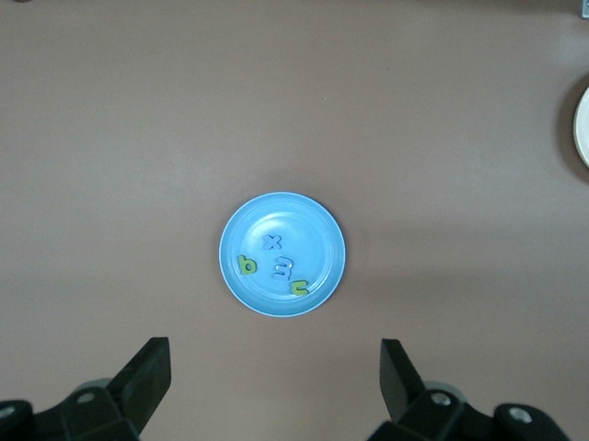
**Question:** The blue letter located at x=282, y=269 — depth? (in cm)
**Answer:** Estimated at 58.4 cm.

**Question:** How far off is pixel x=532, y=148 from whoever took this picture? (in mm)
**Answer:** 575 mm.

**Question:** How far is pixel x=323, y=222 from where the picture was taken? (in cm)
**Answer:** Depth: 57.2 cm.

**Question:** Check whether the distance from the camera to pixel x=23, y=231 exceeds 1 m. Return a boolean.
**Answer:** False

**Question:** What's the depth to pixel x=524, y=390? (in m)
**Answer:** Depth: 0.599 m.

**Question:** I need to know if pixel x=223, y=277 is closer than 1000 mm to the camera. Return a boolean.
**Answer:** True

